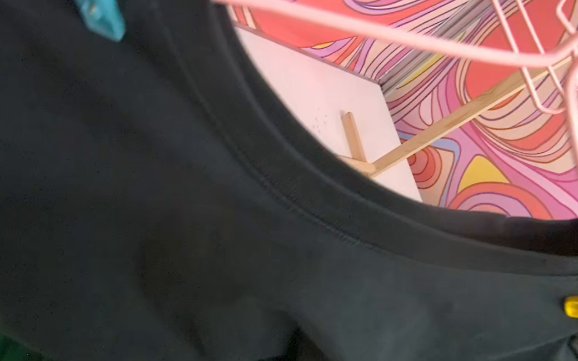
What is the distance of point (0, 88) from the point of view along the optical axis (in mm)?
138

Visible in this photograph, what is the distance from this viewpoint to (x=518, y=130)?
2.594 feet

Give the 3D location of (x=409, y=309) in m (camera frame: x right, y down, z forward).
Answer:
(0.064, 0.064, 0.189)

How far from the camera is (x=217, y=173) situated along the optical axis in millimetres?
145

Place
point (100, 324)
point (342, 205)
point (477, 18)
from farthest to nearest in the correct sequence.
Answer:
point (477, 18) > point (100, 324) > point (342, 205)

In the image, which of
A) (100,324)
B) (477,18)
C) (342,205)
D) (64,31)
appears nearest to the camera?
(64,31)

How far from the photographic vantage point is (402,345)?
7.90 inches

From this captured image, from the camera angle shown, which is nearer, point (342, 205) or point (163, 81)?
point (163, 81)

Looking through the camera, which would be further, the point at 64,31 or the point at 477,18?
the point at 477,18

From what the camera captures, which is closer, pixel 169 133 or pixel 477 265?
pixel 169 133

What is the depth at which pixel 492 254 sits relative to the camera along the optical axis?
16.6cm

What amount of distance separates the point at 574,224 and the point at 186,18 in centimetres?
19.0

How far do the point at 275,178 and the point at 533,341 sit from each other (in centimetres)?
17.6

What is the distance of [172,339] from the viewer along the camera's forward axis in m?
0.184

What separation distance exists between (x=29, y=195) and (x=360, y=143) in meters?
0.727

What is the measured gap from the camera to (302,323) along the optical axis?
0.180 m

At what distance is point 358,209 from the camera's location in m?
0.156

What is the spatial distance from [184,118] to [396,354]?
164 mm

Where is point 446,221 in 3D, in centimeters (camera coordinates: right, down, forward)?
(7.3, 1.9, 16.8)

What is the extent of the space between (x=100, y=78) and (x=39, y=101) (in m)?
0.026

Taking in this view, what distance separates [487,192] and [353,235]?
0.791 meters

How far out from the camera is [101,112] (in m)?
0.139

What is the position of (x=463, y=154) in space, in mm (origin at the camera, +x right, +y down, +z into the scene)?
(421, -55, 882)
